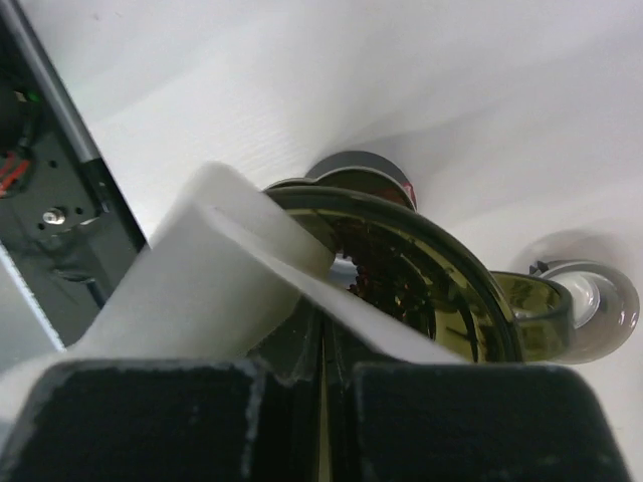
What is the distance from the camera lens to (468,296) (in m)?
0.099

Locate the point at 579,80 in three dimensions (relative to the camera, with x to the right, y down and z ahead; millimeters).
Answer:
(166, -107, 254)

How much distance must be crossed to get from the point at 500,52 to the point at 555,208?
115 mm

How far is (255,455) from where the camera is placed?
3.4cm

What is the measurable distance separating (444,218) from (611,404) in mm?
216

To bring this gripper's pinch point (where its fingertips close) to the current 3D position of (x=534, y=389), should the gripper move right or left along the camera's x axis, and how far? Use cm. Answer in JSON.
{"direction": "right", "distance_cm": 1.9}

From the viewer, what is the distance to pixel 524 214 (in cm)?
28.5

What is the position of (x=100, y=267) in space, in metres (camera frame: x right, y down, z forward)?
(-0.194, 0.021, 0.336)

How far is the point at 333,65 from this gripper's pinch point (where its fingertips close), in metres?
0.184

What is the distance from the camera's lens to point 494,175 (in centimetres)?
27.9

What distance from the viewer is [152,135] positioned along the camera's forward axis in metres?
0.300

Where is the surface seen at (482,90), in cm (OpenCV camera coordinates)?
(10.6, -10.3, 26.3)

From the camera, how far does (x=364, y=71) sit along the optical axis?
0.880 ft

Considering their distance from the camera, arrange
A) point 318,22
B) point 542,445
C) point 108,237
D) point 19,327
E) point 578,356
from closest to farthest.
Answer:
point 542,445 < point 318,22 < point 578,356 < point 108,237 < point 19,327

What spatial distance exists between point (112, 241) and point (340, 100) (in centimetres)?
22.0

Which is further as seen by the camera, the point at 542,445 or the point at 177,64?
the point at 177,64

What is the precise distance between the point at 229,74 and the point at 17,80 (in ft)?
0.519

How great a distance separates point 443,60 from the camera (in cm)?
26.0

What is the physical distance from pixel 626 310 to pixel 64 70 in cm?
44.5

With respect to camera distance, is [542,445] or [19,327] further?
[19,327]

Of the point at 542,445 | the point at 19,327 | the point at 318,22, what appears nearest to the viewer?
the point at 542,445

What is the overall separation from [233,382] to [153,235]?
1.053 ft

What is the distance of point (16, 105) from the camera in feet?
0.923

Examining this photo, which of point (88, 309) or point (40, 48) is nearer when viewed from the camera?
point (40, 48)

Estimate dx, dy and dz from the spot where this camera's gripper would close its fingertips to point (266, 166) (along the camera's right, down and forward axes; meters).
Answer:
(-0.043, -0.075, 0.147)

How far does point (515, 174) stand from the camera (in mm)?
277

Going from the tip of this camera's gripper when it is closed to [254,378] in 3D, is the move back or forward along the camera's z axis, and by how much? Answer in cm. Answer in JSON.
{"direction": "back", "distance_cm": 11.4}
